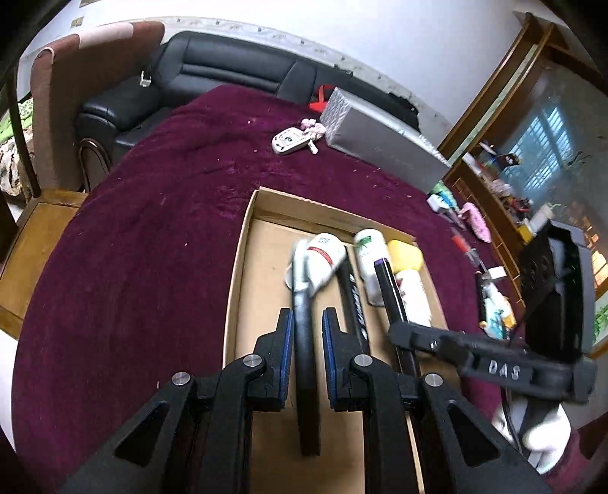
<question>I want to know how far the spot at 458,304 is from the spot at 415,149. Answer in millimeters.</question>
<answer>Approx. 312 mm</answer>
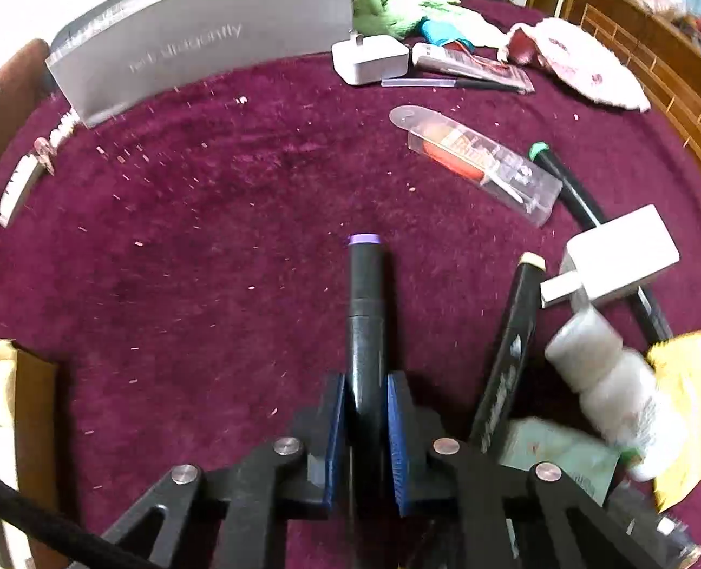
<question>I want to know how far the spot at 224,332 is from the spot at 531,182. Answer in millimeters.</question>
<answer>Approx. 174 mm</answer>
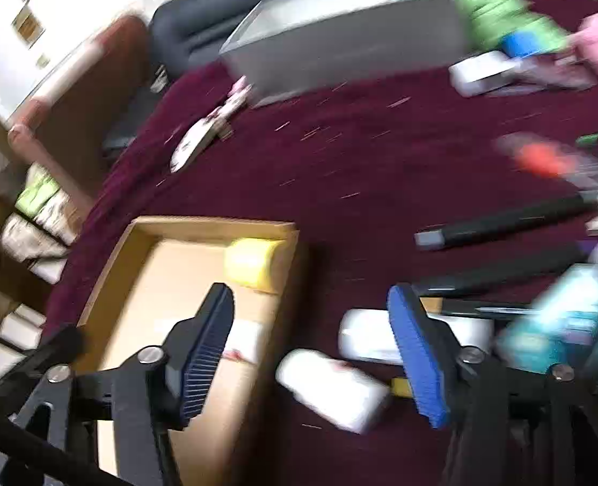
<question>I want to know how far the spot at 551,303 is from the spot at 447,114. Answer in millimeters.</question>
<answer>Approx. 215 mm</answer>
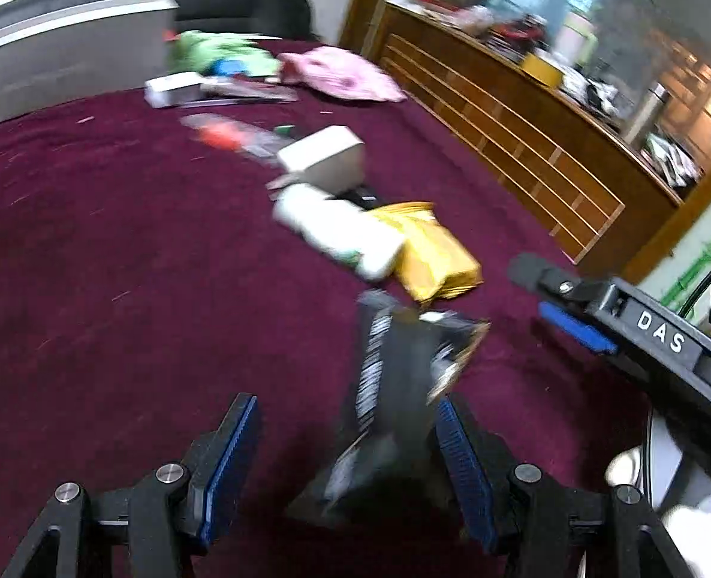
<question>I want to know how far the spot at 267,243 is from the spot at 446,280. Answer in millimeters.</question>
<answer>Approx. 114 mm</answer>
